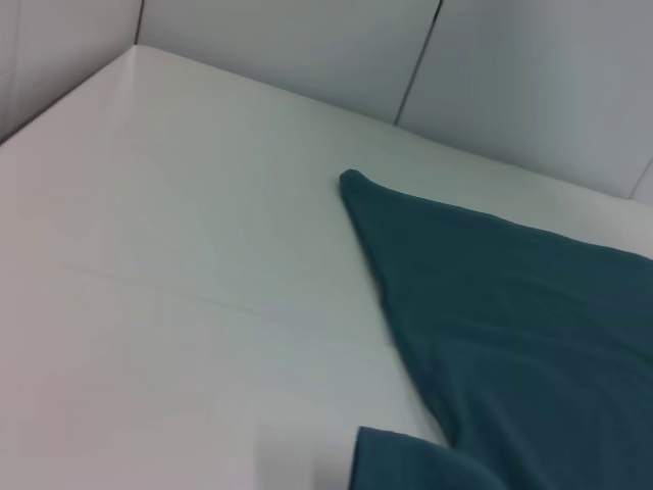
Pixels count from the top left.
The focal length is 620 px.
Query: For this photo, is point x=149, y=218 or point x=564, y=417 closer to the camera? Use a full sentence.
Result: Checking point x=149, y=218 against point x=564, y=417, the one with less depth is point x=564, y=417.
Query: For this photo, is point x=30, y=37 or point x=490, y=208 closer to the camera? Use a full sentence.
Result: Checking point x=30, y=37 against point x=490, y=208, the one with less depth is point x=30, y=37.
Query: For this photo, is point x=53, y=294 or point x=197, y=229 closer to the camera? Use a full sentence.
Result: Checking point x=53, y=294 against point x=197, y=229, the one with less depth is point x=53, y=294.
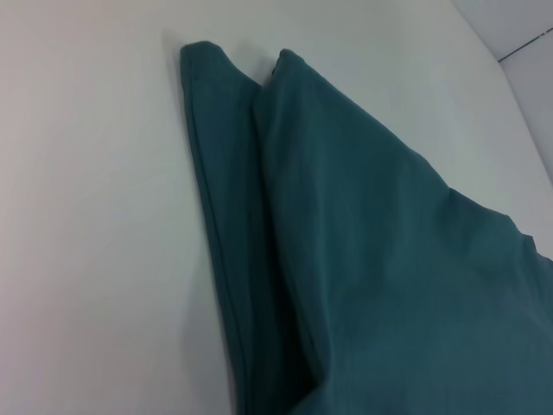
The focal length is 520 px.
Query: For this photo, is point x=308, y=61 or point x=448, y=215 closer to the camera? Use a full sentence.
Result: Checking point x=308, y=61 against point x=448, y=215, the one with less depth is point x=308, y=61.
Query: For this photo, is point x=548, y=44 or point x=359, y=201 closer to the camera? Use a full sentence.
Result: Checking point x=548, y=44 against point x=359, y=201, the one with less depth is point x=359, y=201.
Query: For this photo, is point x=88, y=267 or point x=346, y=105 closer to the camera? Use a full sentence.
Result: Checking point x=88, y=267 against point x=346, y=105, the one with less depth is point x=88, y=267.
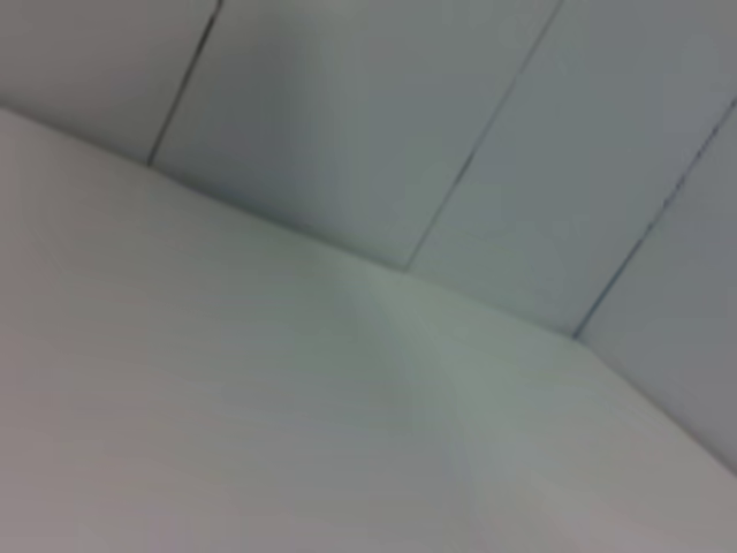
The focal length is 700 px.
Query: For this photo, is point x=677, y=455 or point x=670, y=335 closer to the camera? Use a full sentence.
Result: Checking point x=677, y=455 against point x=670, y=335, the one with less depth is point x=677, y=455.
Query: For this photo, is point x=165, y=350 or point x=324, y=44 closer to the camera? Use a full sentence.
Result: Checking point x=165, y=350 against point x=324, y=44, the one with less depth is point x=165, y=350.
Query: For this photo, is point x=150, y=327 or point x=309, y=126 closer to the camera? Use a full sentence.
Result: Checking point x=150, y=327 against point x=309, y=126, the one with less depth is point x=150, y=327.
